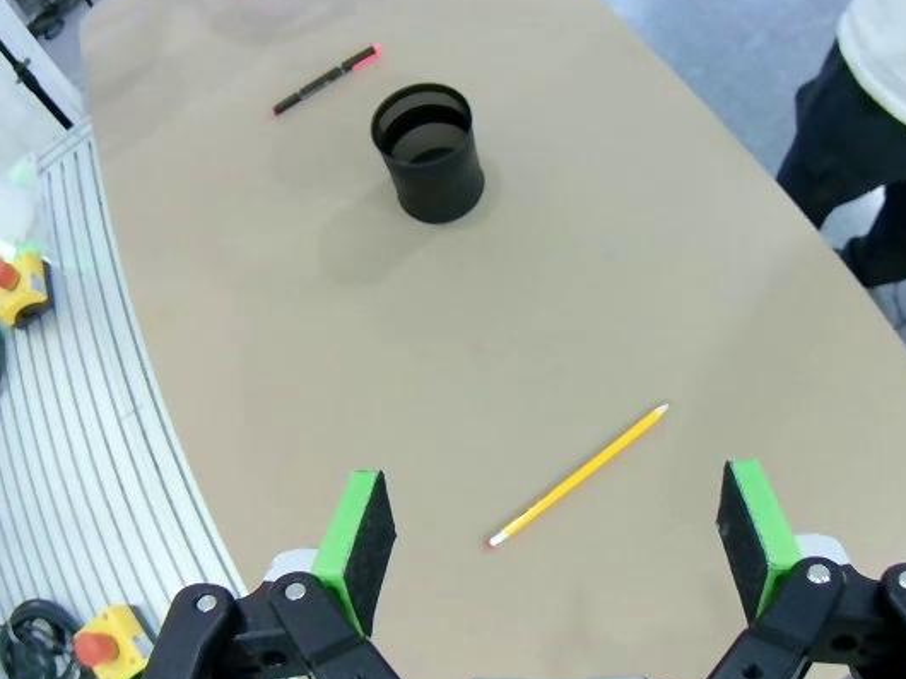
will need to grip the pen holder, how wide is it
6.9 cm
camera to the pen holder distance pls
52.6 cm
